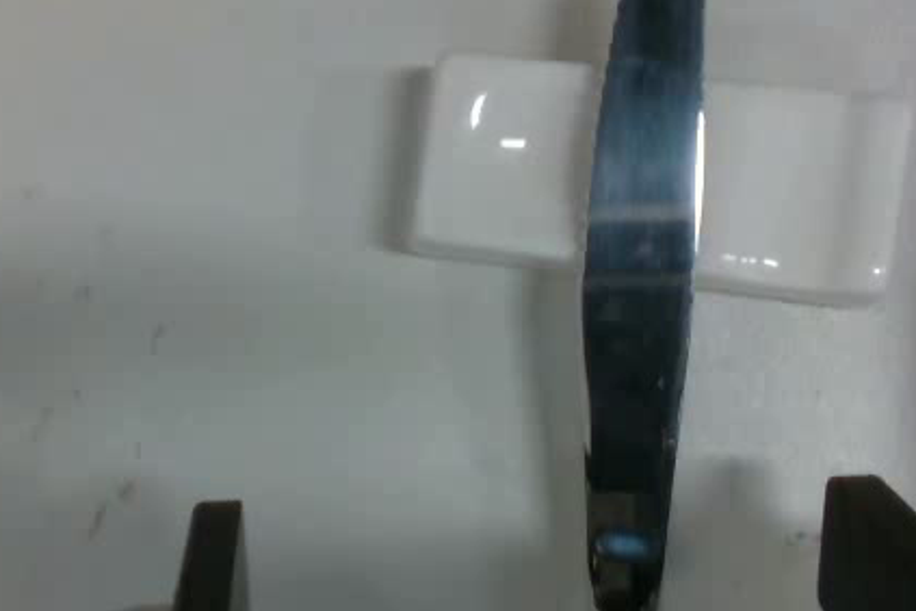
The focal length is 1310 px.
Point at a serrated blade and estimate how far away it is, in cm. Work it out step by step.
Location: (648, 146)
Edge pixels: (583, 283), (690, 294)
Size in pixels = sqrt((690 - 583)^2 + (294 - 283)^2) = 108 px
Actual size: about 1.6 cm
Depth = focal length * actual size / size in pixels = 1310 * 1.6 / 108 = 19.4 cm
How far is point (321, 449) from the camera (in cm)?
23.0
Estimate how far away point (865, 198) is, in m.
0.201
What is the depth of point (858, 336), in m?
0.216
